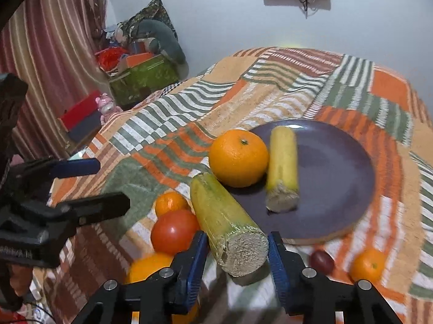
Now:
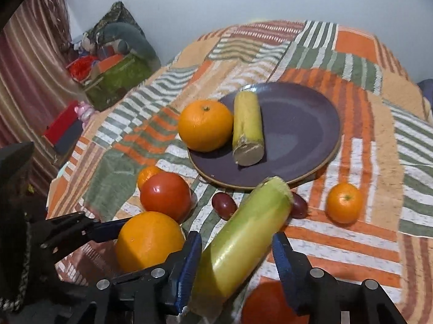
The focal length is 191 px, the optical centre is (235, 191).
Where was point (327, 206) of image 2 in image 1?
[352, 270]
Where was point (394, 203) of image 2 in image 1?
[410, 268]
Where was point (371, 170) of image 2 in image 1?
[396, 234]
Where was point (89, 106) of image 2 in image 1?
[111, 99]
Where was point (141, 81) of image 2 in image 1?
[168, 85]
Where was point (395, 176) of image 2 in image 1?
[416, 242]
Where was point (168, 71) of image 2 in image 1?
[199, 83]
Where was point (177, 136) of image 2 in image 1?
[204, 161]
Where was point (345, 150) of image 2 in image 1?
[374, 209]
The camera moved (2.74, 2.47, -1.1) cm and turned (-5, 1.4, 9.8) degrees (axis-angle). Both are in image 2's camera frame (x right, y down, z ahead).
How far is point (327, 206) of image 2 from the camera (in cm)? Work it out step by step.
In image 1: (352, 270)
Lens distortion: too large to triangulate
Depth by eye ≈ 14.8 cm
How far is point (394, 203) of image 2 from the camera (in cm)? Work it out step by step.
In image 1: (410, 268)
Lens distortion: too large to triangulate
Depth by eye ≈ 13.8 cm
